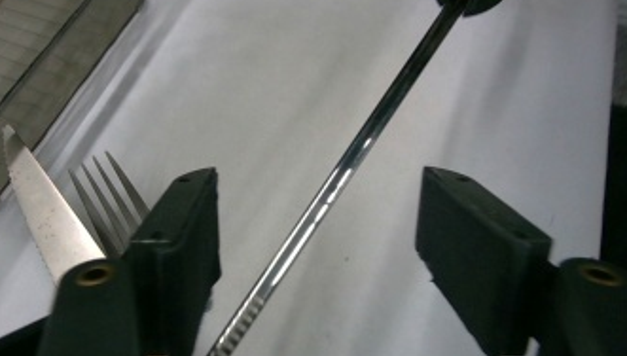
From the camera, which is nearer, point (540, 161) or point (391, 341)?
point (391, 341)

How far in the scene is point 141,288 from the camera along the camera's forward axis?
0.068m

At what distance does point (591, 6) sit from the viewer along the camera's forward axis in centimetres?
22.1

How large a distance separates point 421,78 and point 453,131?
0.104 ft

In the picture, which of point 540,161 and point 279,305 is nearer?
point 279,305

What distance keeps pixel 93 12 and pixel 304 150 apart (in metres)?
0.123

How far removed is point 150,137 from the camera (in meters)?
0.191

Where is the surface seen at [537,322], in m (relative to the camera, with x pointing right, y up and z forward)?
(0.038, -0.025, 0.073)

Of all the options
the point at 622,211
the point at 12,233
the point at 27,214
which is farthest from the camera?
the point at 622,211

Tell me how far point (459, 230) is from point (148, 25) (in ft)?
0.669

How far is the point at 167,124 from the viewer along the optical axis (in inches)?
7.64

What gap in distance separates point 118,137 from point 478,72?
177 mm

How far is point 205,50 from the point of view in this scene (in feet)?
0.696

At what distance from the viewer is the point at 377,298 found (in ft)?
0.529

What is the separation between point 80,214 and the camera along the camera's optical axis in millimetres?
174

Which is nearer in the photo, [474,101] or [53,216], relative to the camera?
[53,216]

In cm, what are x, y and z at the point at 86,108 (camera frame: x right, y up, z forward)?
(-11.4, 3.5, 19.7)

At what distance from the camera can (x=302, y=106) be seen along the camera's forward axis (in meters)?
0.197

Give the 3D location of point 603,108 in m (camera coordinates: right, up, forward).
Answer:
(0.132, 0.032, 0.195)

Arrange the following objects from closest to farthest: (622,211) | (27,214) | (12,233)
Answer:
(27,214), (12,233), (622,211)

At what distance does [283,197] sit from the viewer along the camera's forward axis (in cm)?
17.8

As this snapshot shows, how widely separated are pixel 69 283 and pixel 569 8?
10.10 inches

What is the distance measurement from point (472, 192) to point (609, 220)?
0.205 metres
